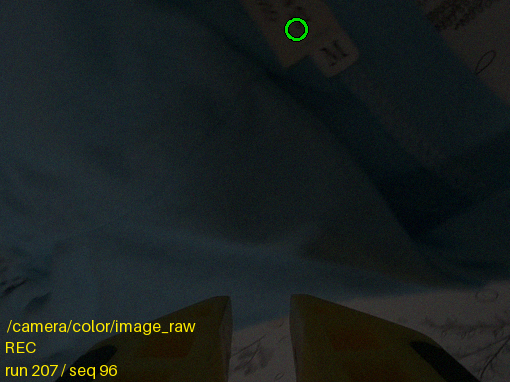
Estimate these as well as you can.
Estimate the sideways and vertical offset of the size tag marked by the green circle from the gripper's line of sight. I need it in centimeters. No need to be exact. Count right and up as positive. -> (1, 8)
